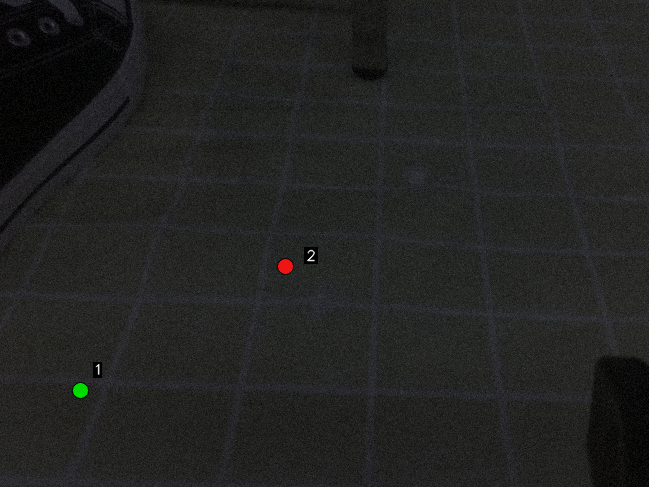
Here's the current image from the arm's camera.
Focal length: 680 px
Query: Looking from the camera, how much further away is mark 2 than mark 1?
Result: ~4.2cm
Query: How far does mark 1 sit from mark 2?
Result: ~9.4cm
